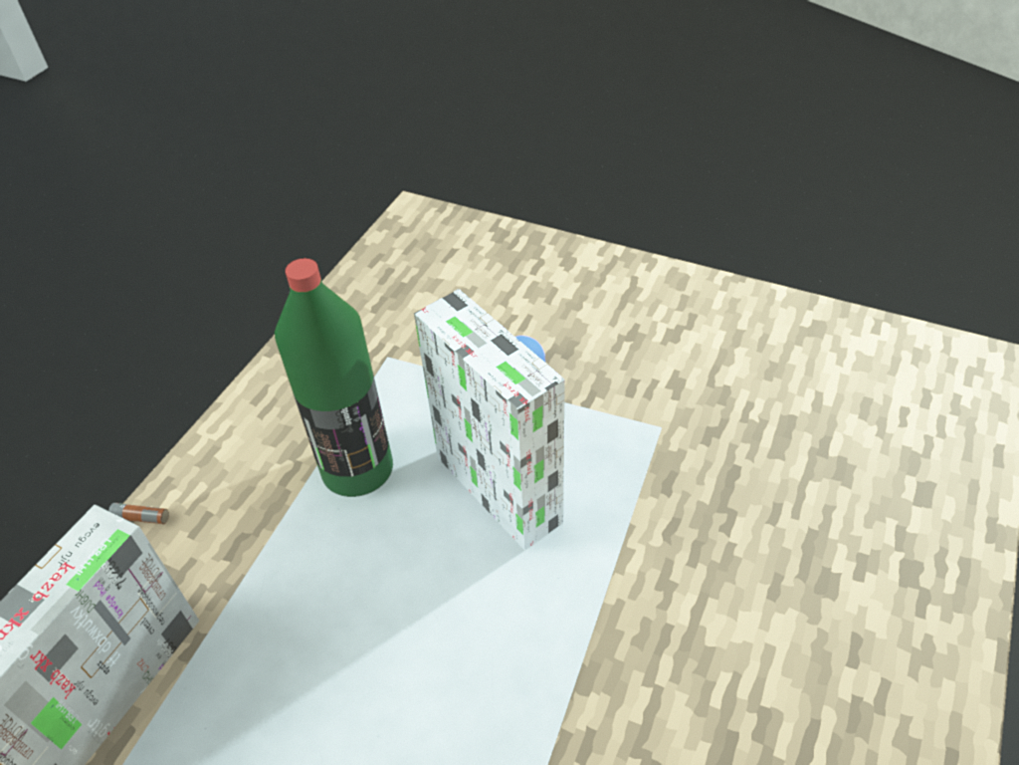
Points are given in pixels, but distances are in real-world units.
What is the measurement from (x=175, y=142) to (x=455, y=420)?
2504mm

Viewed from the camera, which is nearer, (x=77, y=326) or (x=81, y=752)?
(x=81, y=752)

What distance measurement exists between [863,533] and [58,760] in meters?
0.840

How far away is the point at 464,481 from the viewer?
3.335 ft

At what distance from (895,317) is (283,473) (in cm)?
83.9

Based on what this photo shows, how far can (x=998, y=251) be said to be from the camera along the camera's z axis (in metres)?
2.454

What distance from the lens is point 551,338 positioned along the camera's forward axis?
119.0cm

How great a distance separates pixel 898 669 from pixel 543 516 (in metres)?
0.383

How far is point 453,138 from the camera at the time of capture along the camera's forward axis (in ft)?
9.707

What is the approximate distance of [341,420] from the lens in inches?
36.29

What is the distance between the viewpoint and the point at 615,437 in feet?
3.499

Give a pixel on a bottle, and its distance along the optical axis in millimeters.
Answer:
(333, 383), 880 millimeters

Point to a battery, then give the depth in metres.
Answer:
(140, 513), 1.000 metres

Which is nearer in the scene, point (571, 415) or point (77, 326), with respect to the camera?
point (571, 415)

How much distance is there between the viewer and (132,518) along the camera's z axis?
1002 mm

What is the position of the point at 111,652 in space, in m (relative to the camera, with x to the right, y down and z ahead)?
(-0.371, 0.252, 0.811)

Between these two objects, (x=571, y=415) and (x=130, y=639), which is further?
(x=571, y=415)

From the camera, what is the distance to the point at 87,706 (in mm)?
803

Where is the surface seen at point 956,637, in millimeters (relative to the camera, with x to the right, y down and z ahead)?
(452, 258, 878)
